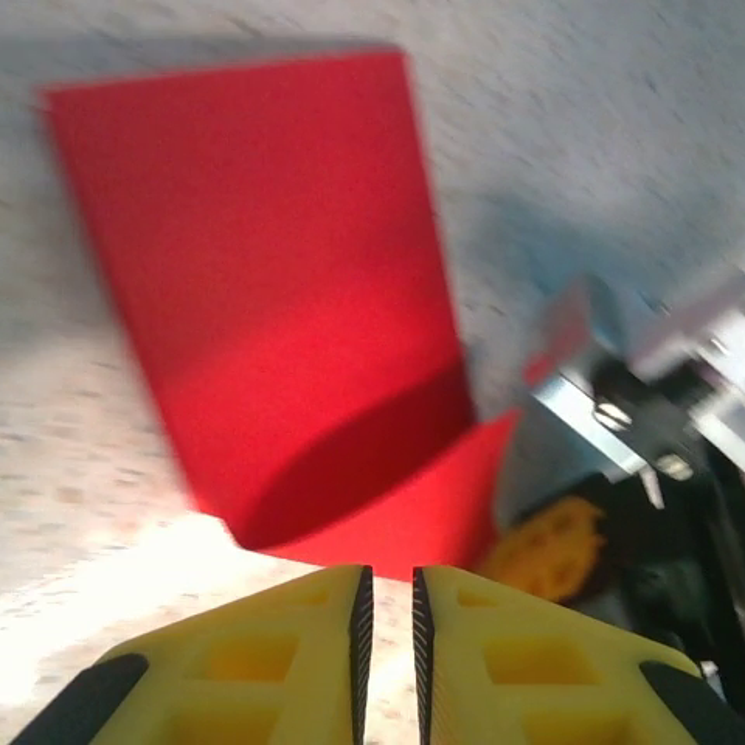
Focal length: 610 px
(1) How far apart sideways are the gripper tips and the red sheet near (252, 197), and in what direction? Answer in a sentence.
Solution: The side offset from the fingertips to the red sheet near (252, 197) works out to 36 millimeters left.
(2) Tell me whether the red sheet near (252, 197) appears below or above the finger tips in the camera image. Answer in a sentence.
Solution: In the camera image, the red sheet near (252, 197) is above the finger tips.
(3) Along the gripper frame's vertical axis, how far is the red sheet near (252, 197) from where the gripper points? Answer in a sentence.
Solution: The gripper's vertical error to the red sheet near (252, 197), expressed in its own frame, is 43 millimeters up.
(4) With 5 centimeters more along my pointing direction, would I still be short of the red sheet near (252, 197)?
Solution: yes
